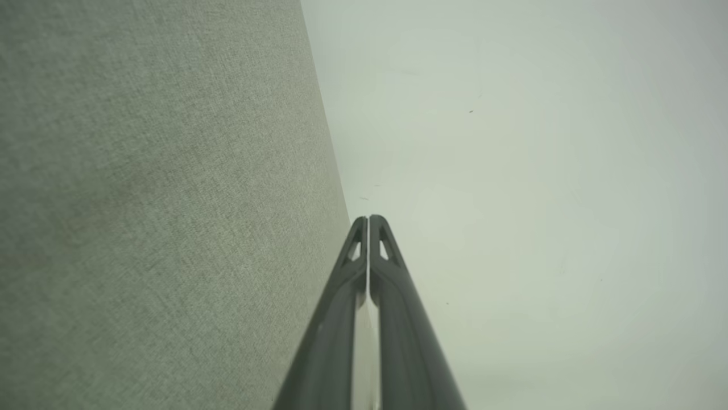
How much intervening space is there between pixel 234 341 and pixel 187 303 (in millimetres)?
51

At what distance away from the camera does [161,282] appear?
0.473ft

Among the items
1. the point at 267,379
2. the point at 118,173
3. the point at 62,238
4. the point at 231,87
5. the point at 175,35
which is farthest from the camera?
the point at 267,379

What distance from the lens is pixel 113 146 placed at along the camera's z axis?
12.4cm

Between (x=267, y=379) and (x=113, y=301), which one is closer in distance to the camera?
(x=113, y=301)

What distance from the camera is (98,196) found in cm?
11.7

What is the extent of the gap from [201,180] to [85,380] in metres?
0.113

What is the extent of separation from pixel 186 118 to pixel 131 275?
0.314 ft

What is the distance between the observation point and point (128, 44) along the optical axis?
13.2 cm

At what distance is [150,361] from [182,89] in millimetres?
155

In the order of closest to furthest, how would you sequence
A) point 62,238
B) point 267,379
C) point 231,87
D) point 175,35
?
point 62,238 → point 175,35 → point 231,87 → point 267,379

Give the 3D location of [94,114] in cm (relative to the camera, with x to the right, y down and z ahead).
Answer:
(-12.0, -4.6, 11.6)

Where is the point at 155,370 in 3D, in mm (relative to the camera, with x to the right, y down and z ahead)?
(-109, 80, 139)

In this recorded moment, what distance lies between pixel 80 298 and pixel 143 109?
9.5cm

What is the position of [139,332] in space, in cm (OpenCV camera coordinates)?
(-11.2, 5.7, 13.2)

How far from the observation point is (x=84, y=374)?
0.358 ft

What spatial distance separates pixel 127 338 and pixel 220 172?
4.30 inches

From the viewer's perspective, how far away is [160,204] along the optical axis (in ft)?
0.476

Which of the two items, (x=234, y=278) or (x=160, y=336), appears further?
(x=234, y=278)

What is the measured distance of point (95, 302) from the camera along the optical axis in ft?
0.377

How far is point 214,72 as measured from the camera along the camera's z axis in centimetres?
18.6

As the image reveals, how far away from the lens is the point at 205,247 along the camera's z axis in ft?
0.565

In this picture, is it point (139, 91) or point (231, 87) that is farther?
point (231, 87)
